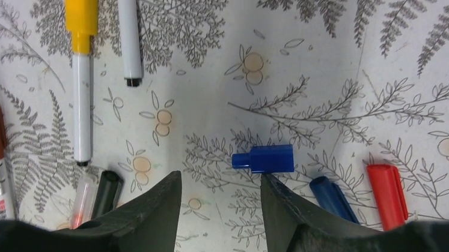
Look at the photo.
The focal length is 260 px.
Query: To put a marker next to the red cap near (383, 173) on the side farthest from the blue pen cap near (268, 159), should it go on the right or left of the red cap near (383, 173) in the photo?
Result: right
Query: Which side, left or right, should the arm veer to deliberately nudge the red cap near (383, 173)?
Result: right
